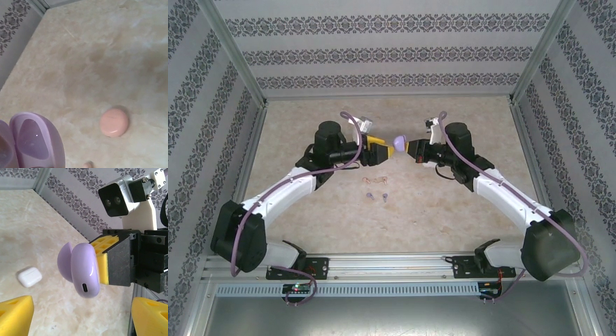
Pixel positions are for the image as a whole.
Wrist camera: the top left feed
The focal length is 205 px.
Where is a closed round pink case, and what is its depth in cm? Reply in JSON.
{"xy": [115, 121], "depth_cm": 33.1}
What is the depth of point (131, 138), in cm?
32.0
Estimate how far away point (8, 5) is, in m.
0.738
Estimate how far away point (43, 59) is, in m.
0.609
